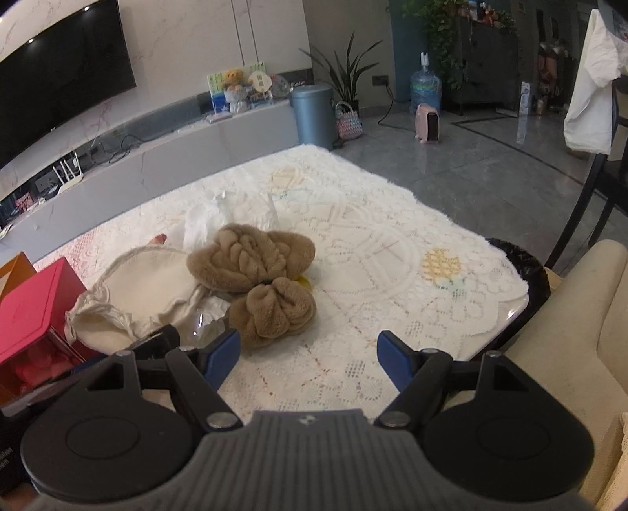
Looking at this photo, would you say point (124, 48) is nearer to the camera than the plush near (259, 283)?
Nope.
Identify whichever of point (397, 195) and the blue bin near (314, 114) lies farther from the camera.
blue bin near (314, 114)
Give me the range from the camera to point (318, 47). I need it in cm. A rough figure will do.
162
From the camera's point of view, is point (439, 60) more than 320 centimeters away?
Nope.
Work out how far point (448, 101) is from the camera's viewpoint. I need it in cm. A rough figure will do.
209
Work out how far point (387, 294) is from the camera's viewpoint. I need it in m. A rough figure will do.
0.28
